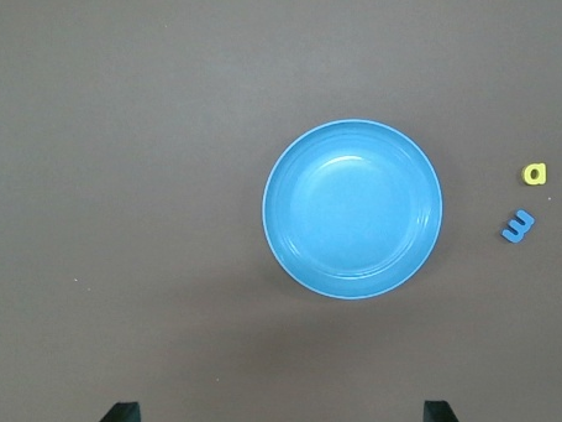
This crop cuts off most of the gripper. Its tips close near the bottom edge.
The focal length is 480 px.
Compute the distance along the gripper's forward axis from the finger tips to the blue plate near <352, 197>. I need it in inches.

15 in

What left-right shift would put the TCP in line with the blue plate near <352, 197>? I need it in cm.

Right 5 cm

